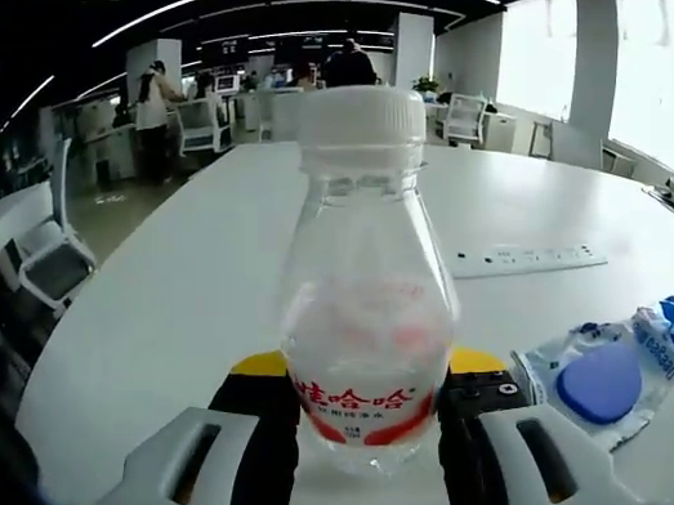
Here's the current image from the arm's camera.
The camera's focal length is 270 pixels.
Estimate the true distance between the white table at pixel (x=206, y=271) and the white power strip at pixel (x=526, y=259). Report lengths in cm. Use a full sentence. Answer: The estimated distance from the white power strip at pixel (x=526, y=259) to the white table at pixel (x=206, y=271) is 37.8 cm.
Given 100 cm, is the surface at (x=545, y=170) nearer the camera than that? Yes or no? Answer: yes
Give me the depth of the white power strip at pixel (x=526, y=259). Report lengths in cm. Use a full sentence. Answer: The white power strip at pixel (x=526, y=259) appears at a camera distance of 27.9 cm.
Tell me the distance from the viewpoint to the white table at pixel (x=206, y=271). Report lengths in cm. Use a full sentence. Answer: Seen from the camera, the white table at pixel (x=206, y=271) lies at a depth of 27.8 cm.
